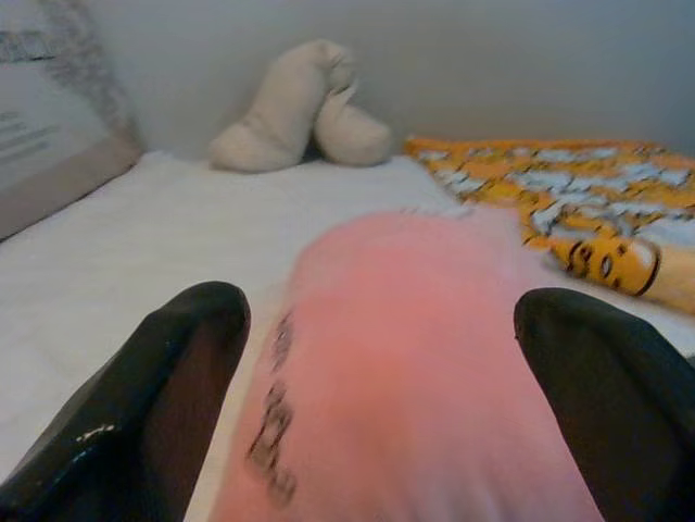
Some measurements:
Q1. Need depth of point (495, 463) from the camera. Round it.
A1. 0.20 m

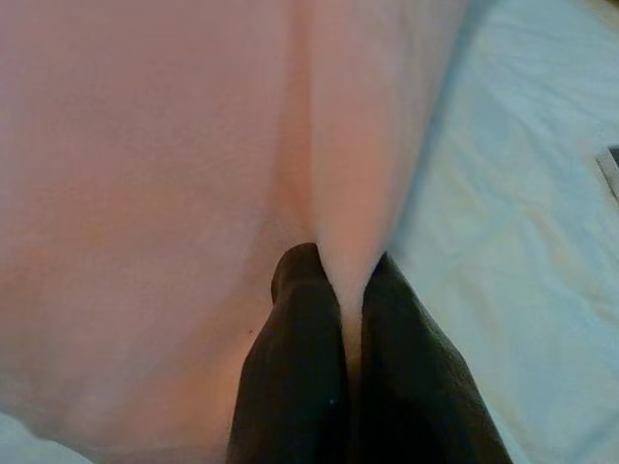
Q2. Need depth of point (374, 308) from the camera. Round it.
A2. 0.07 m

